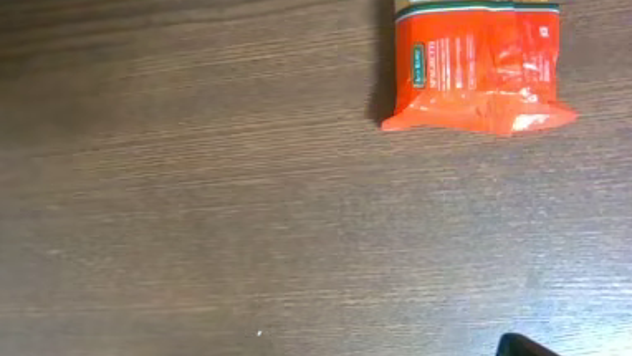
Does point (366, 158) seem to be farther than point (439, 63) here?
Yes

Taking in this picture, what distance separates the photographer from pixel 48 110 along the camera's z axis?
0.333 meters

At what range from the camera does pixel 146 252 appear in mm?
329

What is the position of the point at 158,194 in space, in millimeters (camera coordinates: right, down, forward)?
(-101, 11, 331)

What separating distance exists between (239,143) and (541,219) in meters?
0.180

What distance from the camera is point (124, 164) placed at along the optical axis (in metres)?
0.331

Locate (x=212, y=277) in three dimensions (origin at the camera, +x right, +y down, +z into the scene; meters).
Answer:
(-0.065, 0.061, 0.328)

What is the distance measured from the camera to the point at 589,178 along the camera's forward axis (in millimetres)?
332

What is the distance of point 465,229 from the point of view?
0.330m

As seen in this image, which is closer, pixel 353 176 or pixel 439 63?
pixel 439 63

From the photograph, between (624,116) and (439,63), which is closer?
(439,63)

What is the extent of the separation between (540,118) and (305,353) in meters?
0.187

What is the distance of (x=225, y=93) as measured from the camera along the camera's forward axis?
33.4 cm

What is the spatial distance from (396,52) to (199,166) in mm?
135

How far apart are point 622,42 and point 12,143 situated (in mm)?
380

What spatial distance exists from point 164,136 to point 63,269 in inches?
4.27

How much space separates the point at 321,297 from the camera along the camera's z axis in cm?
32.8

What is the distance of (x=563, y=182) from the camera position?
0.332 metres

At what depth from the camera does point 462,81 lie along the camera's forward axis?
11.77 inches

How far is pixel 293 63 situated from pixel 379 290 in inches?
5.76

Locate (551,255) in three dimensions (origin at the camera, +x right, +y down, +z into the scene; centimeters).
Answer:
(13.1, 4.4, 33.0)
